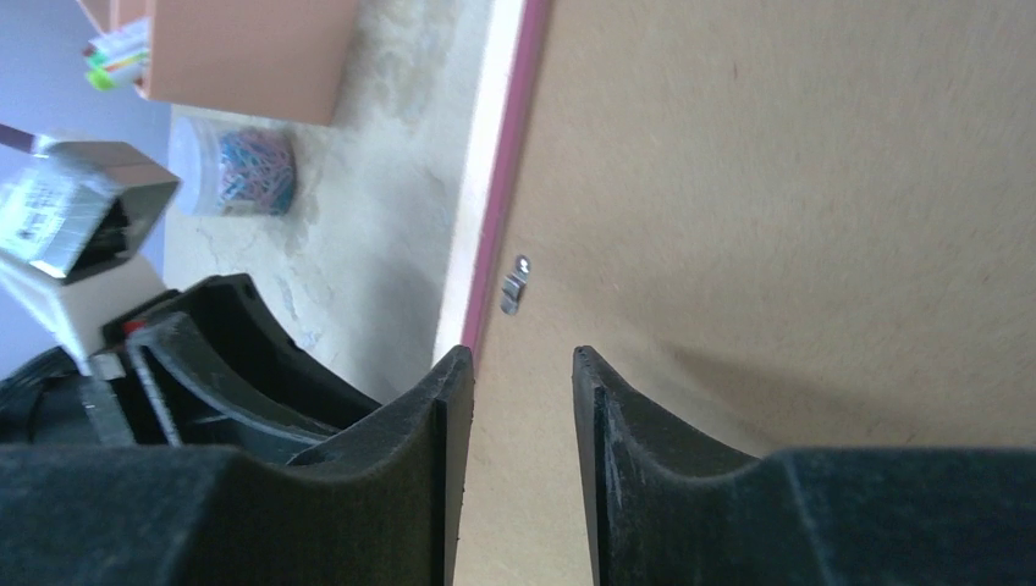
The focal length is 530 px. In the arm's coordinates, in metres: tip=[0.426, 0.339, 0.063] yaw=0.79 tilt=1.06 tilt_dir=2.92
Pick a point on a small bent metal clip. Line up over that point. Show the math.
Small bent metal clip: pixel (512, 287)
Spot straight below the gripper: (595, 343)
Offset right in the image ≈ -0.039 m
Offset up in the image ≈ 0.018 m
Image right, in the arm's axes = (cos(yaw), sin(yaw)) = (cos(0.79), sin(0.79)) = (0.704, 0.710)
Image up, in the arm's axes = (-sin(yaw), cos(yaw)) = (-0.710, 0.704)
Move = offset right · image right + offset up · image up = -0.039 · (0.704, 0.710) + 0.018 · (-0.710, 0.704) = (-0.040, -0.015) m
New position = tip + move = (0.426, 0.339) + (-0.040, -0.015) = (0.386, 0.324) m
Distance to move = √((-0.040)² + (-0.015)²) = 0.043 m
Lined up before moving (within 0.02 m)? 0.043 ≥ 0.02, so no
